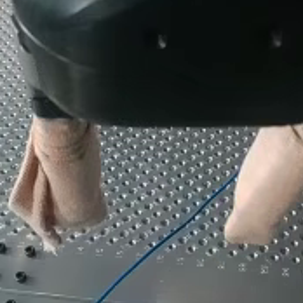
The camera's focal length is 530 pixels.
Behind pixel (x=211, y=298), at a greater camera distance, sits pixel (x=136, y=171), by 0.119 m.
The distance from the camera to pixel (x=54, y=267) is 0.501 m.
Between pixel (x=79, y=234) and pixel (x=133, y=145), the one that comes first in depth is pixel (x=79, y=234).
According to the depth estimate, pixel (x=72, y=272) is 0.497 m from the camera.
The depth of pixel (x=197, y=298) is 0.476 m.
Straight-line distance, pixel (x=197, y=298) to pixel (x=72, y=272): 0.121 m.
